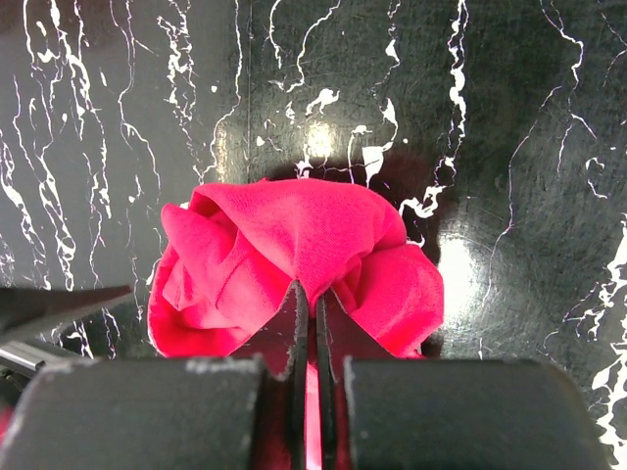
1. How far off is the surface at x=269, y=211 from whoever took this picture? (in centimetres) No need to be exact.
17 cm
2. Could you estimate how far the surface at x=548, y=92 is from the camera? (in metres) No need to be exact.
0.20 m
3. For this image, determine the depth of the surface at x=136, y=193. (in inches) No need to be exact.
13 in
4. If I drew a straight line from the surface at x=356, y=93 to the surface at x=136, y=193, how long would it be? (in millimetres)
202 mm
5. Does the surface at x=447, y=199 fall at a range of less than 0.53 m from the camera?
yep
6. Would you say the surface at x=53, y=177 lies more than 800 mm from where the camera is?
nope
